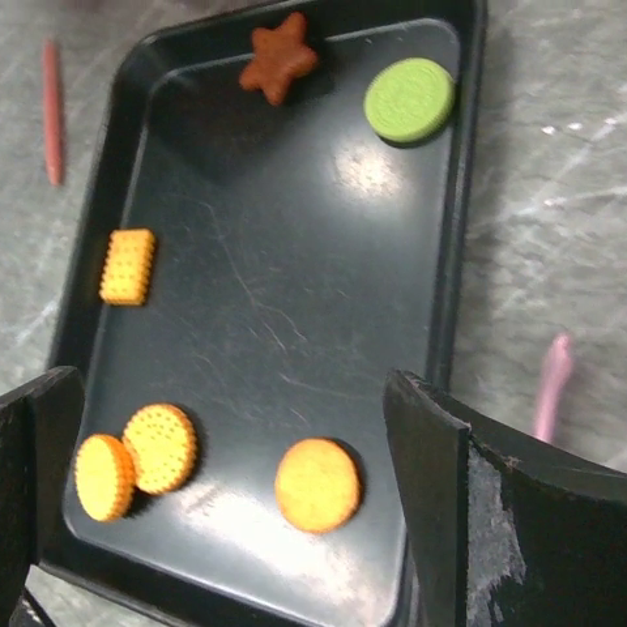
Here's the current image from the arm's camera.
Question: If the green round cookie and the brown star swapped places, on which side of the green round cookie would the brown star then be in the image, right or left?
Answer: Right

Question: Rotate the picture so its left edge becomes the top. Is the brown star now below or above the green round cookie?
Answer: Above

